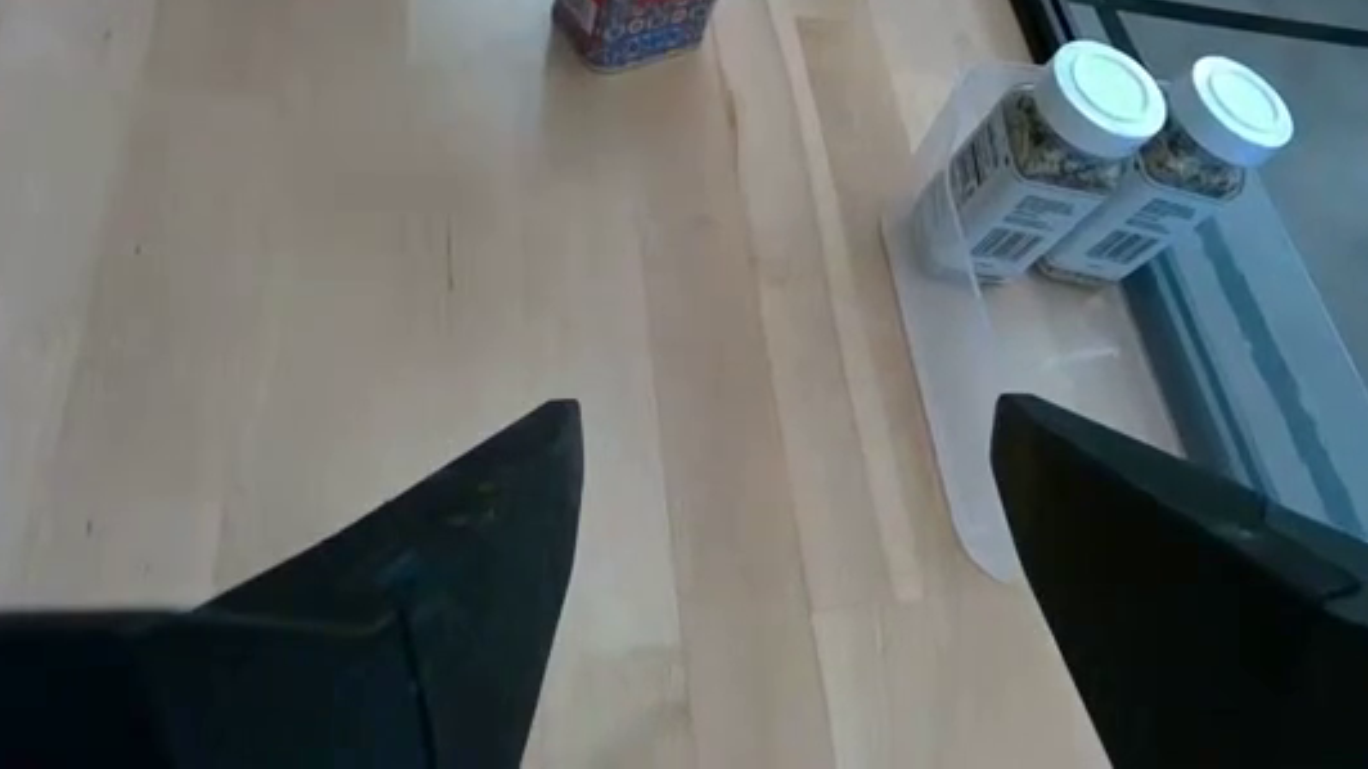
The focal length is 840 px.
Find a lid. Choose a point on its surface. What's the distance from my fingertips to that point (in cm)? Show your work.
Where the fingertips would meet: pixel (783, 454), depth ≈ 10.9 cm
Lid: pixel (1101, 104), depth ≈ 28.5 cm
Ahead = object depth − fingertip depth = 28.5 − 10.9 = 17.6 cm
Right of the fingertips ≈ 12.6 cm
Down from the fingertips ≈ -8.9 cm
Distance = √(ahead² + right² + down²) = √(17.6² + 12.6² + (-8.9)²) = 23.4 cm
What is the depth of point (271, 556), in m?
0.251
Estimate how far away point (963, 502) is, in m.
0.325
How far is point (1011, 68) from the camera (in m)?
0.330
